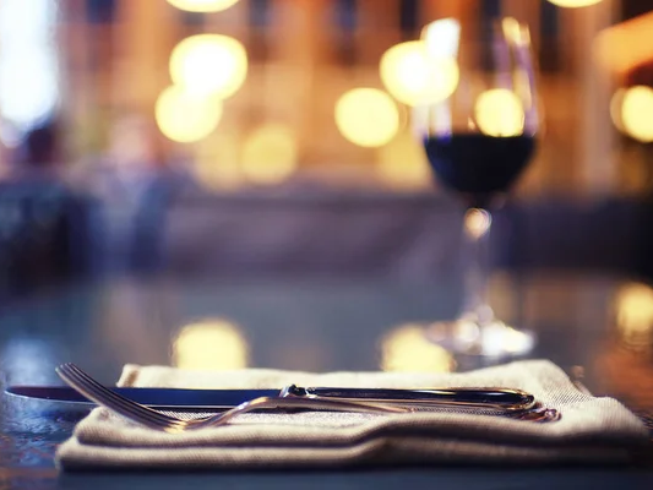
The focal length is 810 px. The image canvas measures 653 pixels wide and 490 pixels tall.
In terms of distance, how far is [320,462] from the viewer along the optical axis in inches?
10.1

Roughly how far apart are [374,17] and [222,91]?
60.0 inches

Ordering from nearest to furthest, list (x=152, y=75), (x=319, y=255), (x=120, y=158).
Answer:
1. (x=319, y=255)
2. (x=120, y=158)
3. (x=152, y=75)

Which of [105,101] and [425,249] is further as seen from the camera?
[105,101]

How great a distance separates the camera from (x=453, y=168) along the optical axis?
605mm

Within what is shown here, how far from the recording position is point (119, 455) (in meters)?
0.25

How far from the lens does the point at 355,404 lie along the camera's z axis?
0.28 meters

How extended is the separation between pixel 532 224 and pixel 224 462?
3.13m

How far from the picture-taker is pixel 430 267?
2501 millimetres

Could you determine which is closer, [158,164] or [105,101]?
[158,164]

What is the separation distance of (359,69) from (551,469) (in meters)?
7.14

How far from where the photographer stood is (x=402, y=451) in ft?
0.86

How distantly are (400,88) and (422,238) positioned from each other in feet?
12.8

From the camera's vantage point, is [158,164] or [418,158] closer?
[158,164]

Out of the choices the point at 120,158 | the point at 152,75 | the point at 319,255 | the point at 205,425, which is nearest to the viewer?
the point at 205,425

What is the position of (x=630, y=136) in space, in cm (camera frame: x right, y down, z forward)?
(233, -83, 624)

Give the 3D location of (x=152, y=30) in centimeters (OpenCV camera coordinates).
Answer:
(-149, -185, 696)

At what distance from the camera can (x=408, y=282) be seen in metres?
1.07

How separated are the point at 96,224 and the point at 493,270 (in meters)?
1.13

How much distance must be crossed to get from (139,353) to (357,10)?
6.89 metres

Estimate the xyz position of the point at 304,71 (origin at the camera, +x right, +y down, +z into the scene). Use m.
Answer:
(-0.20, -1.54, 7.18)

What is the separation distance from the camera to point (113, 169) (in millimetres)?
4919

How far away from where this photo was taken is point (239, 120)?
7.24 metres
